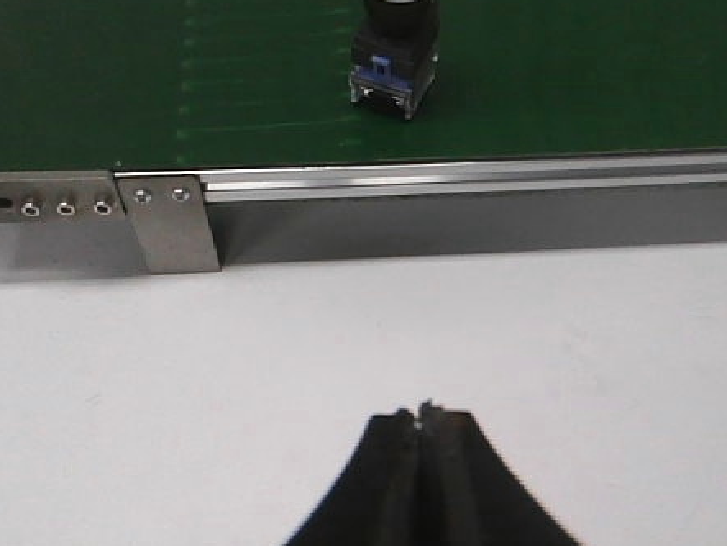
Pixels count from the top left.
Input: Work out whether the point at 562,41 or the point at 498,458 is the more distant one. Answer in JSON.
Output: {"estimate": "point at 562,41"}
Input: Work out whether the point at 271,45 or the point at 253,530 is the more distant one. Answer in JSON.
Output: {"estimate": "point at 271,45"}
Input: Work out how far the point at 271,45 is from the point at 562,41. (in mm) Answer in JSON.
Output: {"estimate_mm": 140}
Input: Estimate the camera's range to the point at 13,389. (in mm) Answer in JSON.
Output: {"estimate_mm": 363}
Input: Could you estimate how far the point at 652,510 is from the camera in mm? Answer in JSON.
Output: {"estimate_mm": 328}
